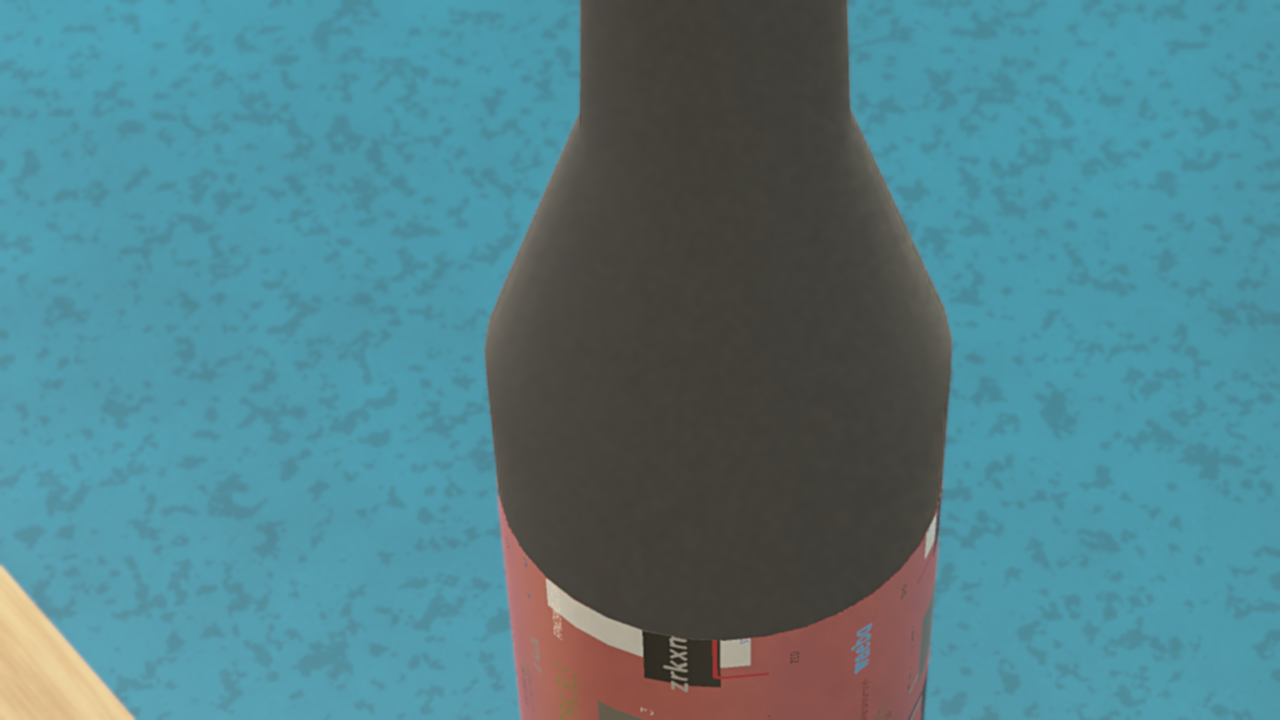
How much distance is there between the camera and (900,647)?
37.9cm

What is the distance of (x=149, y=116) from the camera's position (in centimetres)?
59.6

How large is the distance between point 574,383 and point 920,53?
0.28m

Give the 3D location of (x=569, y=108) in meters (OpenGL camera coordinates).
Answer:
(-0.015, 0.053, -0.594)

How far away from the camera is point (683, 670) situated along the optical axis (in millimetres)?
363

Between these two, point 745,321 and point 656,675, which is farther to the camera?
point 656,675

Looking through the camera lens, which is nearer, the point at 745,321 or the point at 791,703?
the point at 745,321

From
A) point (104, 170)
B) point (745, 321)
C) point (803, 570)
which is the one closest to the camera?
point (745, 321)

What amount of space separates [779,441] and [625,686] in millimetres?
51

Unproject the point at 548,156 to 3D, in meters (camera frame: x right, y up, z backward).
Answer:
(-0.019, 0.042, -0.585)

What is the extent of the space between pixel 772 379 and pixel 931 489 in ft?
0.13

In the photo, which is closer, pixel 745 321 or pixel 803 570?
pixel 745 321

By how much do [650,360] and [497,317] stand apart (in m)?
0.03

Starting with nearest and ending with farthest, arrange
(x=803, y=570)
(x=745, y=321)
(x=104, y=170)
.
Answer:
(x=745, y=321) < (x=803, y=570) < (x=104, y=170)

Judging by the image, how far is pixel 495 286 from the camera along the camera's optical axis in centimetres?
56.0

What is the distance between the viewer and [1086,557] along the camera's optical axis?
0.51 metres

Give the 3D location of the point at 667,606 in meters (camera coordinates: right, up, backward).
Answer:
(0.003, -0.031, -0.354)

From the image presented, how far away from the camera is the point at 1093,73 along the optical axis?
59.7 cm

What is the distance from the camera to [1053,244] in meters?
0.56

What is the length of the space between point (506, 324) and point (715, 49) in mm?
62

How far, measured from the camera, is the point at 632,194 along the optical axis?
323mm

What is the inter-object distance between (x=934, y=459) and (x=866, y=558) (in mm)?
16

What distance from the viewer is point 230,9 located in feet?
2.03
